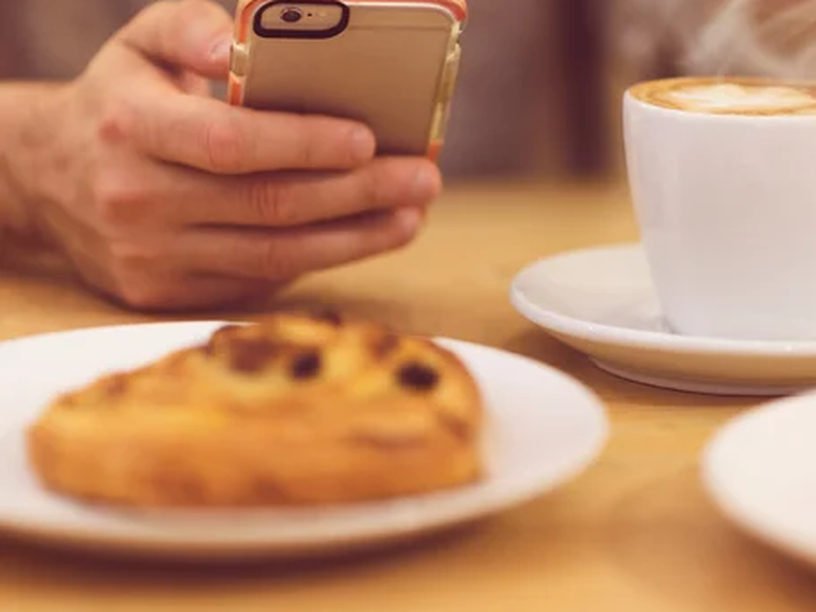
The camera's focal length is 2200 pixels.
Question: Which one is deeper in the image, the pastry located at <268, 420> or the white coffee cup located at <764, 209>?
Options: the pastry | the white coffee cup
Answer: the white coffee cup

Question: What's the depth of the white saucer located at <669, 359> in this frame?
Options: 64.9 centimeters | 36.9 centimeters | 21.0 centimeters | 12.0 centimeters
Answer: 64.9 centimeters

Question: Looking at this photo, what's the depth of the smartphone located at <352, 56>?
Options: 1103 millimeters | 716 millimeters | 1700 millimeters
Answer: 716 millimeters

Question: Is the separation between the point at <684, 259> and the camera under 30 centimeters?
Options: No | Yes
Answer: No

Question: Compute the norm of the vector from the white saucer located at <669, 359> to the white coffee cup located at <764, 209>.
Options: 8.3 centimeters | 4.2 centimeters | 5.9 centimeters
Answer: 5.9 centimeters

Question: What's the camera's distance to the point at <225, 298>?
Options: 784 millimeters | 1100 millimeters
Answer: 784 millimeters

